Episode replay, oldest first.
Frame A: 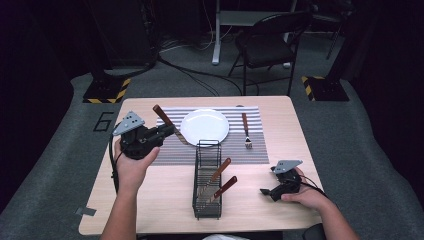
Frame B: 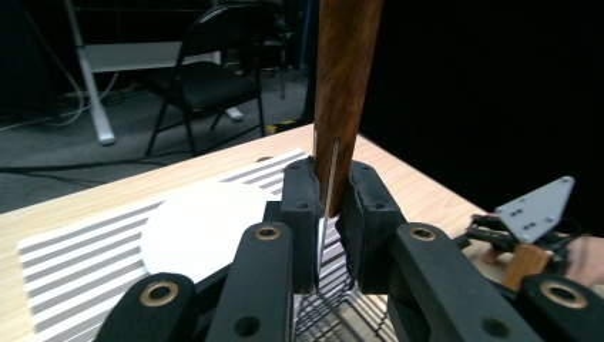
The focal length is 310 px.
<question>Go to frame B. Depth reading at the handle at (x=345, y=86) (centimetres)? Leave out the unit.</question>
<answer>7.3</answer>
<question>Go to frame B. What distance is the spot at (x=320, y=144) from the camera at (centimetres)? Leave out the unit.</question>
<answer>8.7</answer>
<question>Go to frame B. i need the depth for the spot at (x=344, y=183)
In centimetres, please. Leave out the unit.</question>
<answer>9.6</answer>
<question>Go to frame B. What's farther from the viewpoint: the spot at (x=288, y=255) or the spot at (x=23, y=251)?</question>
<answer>spot at (x=23, y=251)</answer>
